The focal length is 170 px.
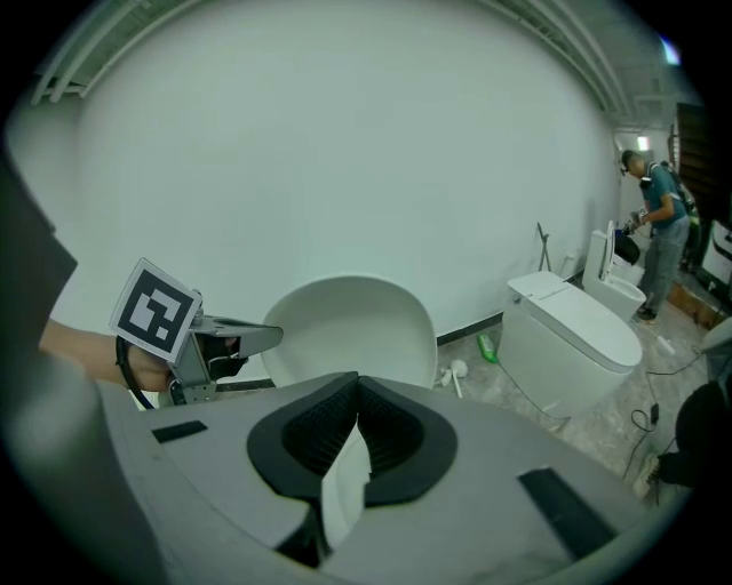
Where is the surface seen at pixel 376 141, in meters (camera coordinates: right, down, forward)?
(0.055, -0.591, 0.561)

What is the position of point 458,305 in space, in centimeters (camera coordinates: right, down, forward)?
(56.4, 9.1, 95.3)

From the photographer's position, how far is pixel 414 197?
0.678m

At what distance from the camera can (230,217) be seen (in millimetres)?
567

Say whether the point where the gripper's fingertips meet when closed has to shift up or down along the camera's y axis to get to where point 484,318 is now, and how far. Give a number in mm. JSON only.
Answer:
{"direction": "down", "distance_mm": 139}

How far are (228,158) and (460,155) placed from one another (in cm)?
99.3

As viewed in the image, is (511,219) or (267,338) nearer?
(267,338)

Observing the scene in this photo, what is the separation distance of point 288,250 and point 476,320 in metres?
1.182

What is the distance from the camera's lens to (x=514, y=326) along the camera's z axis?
0.675 m

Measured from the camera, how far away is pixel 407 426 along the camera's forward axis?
61 mm

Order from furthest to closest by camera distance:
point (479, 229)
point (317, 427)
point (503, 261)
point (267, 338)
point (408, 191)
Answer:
point (503, 261), point (479, 229), point (408, 191), point (267, 338), point (317, 427)

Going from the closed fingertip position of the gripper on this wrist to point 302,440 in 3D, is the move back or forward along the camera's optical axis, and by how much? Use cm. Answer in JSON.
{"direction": "back", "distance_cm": 4.9}

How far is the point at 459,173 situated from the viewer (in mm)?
661

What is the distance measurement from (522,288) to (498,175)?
0.612 meters

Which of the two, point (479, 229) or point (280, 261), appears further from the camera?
point (479, 229)

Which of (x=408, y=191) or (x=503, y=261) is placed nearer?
(x=408, y=191)

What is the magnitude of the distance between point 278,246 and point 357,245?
0.327 meters

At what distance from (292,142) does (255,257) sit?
0.480 meters

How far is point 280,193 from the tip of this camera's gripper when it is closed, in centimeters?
70.5

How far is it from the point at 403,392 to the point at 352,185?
0.715 meters

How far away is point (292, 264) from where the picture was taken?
698 mm

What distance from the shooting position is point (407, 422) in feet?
0.202

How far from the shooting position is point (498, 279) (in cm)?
94.2

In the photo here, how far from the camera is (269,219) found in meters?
0.609

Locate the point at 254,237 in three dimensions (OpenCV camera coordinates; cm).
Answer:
(-44.0, -21.6, 62.2)

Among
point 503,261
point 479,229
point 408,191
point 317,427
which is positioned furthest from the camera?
point 503,261

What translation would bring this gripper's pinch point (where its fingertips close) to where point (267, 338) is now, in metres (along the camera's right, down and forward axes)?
(-0.117, 0.010, 0.096)
